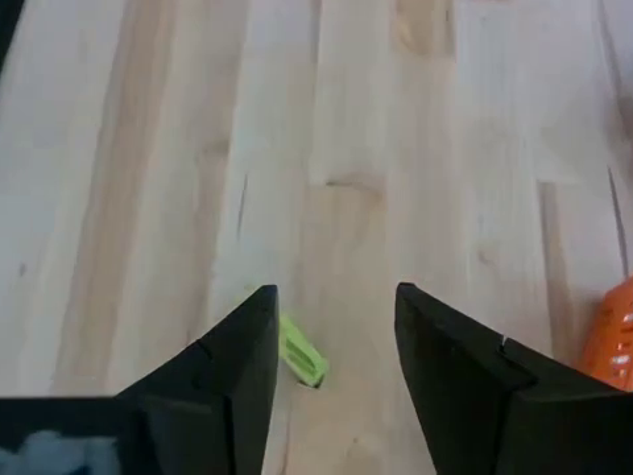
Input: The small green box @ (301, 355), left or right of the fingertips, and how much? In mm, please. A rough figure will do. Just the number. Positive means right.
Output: -13
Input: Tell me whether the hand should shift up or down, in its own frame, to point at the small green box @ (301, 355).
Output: down
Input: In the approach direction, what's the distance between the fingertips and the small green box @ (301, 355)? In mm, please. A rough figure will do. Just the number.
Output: 62
